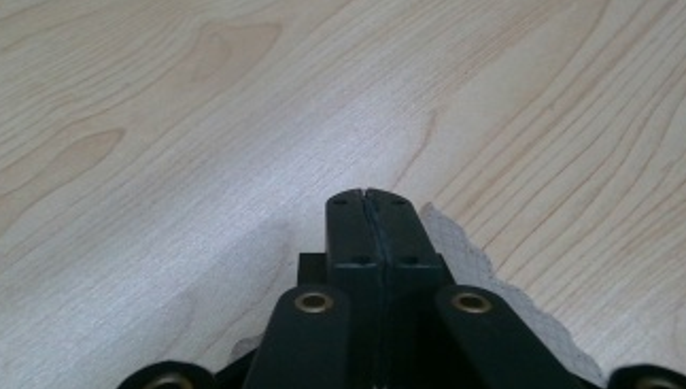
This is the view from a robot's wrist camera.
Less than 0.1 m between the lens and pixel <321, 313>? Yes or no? Yes.
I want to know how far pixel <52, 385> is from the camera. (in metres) Close to 0.112 m.
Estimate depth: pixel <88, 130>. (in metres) Close to 0.142 m.
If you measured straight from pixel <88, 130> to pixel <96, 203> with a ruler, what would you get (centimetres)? The distance is about 2.6 cm.
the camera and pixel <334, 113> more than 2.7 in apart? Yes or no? Yes.
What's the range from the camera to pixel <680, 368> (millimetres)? The depth is 136 mm.
